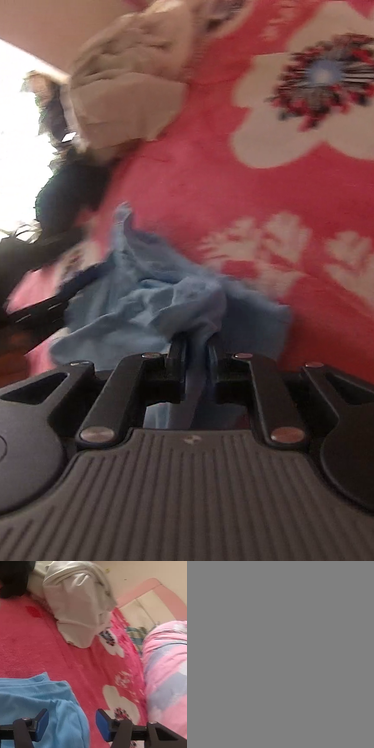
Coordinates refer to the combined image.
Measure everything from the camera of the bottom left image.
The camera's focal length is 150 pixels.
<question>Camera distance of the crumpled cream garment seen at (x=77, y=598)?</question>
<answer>It's about 36.5 centimetres away.</answer>
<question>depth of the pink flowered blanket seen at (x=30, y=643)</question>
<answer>Roughly 26.7 centimetres from the viewpoint.</answer>
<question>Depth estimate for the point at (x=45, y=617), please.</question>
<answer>37.1 centimetres from the camera.</answer>
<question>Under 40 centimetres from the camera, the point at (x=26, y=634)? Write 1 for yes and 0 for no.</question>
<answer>1</answer>
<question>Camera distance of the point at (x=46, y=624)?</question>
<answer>35.5 centimetres or so.</answer>
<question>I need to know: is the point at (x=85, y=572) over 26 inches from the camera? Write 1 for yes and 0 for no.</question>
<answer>0</answer>
